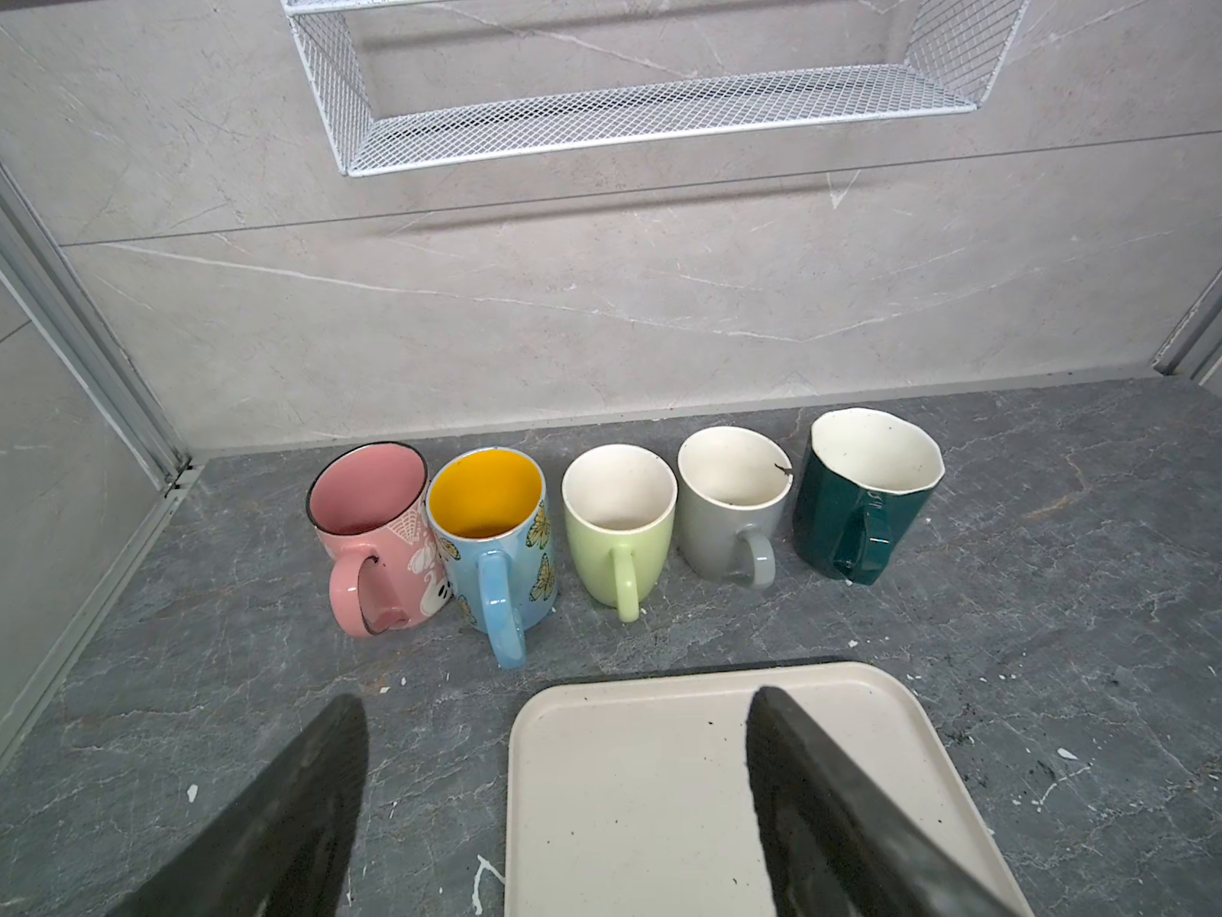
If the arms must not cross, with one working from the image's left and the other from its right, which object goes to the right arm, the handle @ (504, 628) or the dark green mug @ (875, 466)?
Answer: the dark green mug
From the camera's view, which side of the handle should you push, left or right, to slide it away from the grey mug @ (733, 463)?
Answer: right
